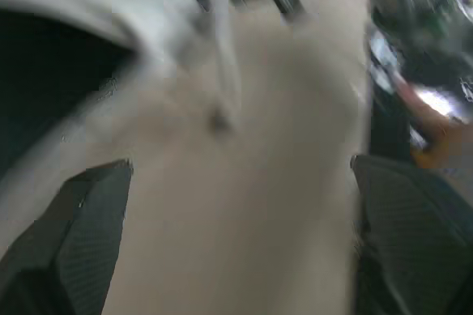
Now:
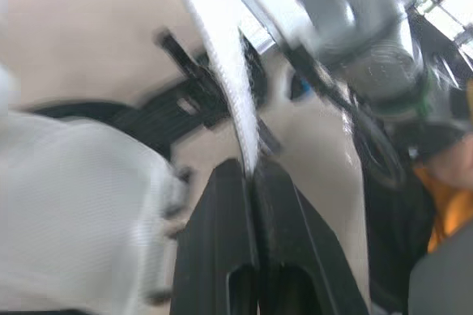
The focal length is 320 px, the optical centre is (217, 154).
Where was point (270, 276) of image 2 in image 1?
on the gripper
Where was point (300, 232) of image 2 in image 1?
on the gripper
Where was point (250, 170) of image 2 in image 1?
moved
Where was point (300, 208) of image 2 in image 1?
on the gripper
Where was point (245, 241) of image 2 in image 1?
on the gripper
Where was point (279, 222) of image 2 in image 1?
on the gripper
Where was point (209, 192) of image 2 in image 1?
on the gripper
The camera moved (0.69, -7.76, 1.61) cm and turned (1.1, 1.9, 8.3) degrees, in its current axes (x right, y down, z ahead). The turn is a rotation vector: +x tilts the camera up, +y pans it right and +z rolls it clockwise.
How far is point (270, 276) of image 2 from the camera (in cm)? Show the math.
In image 1: it moves with the camera, so can't triangulate
Depth by eye: about 6.0 cm
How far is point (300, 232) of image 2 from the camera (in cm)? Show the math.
In image 1: it moves with the camera, so can't triangulate
Depth by eye: about 6.2 cm
